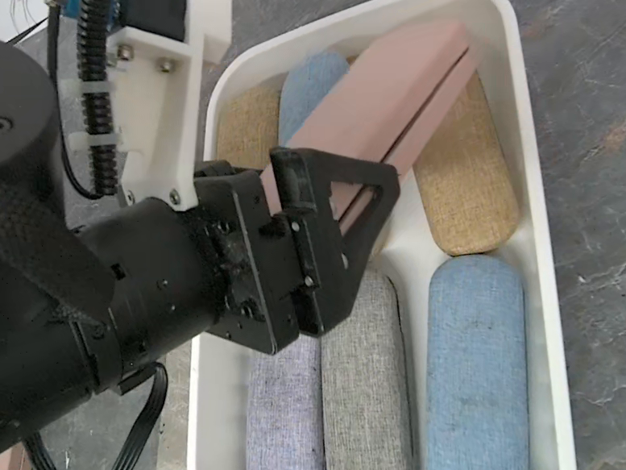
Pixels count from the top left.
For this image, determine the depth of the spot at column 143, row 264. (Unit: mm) 190 millimeters
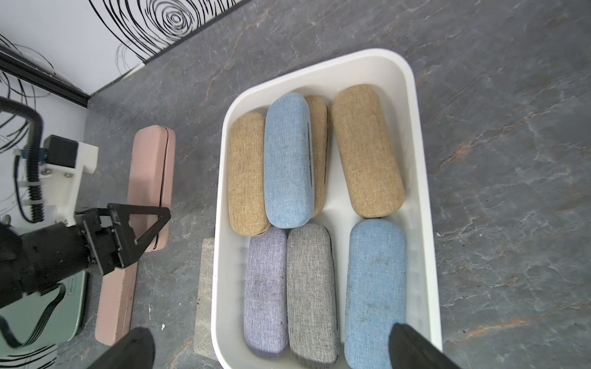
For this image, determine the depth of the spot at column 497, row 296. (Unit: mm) 267 millimeters
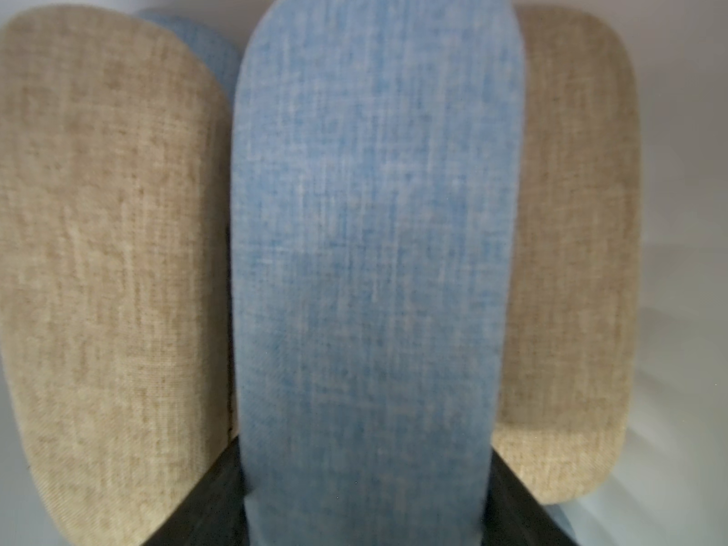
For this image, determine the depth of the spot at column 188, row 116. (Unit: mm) 66 millimeters
